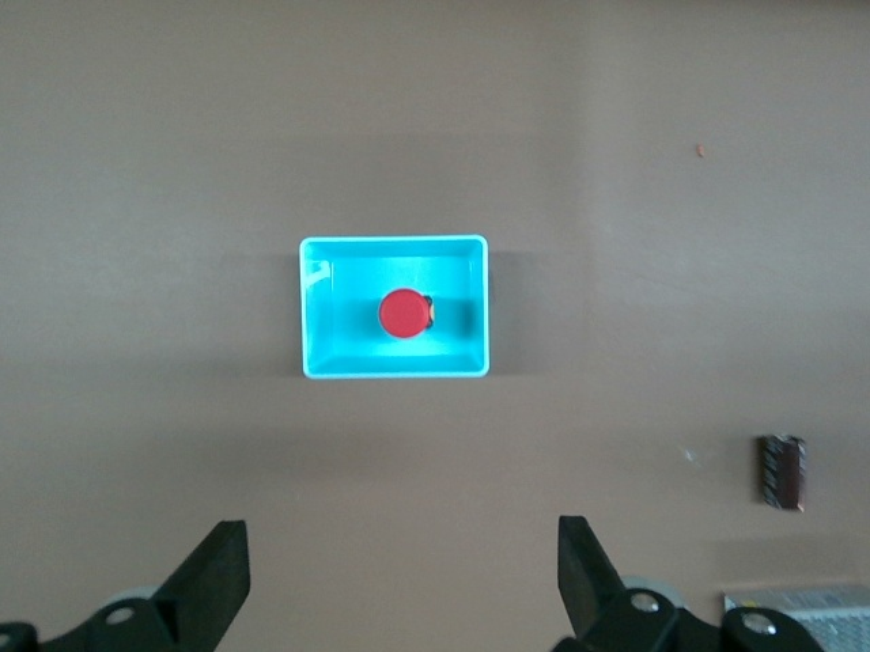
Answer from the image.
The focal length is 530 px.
Range to the bin at pixel [390, 242]?
435 mm
Teleop here, how wide is the red button at pixel [401, 311] so I can set the jaws?
42 mm
Where along the depth axis is the red button at pixel [401, 311], counting from the camera?
409 mm
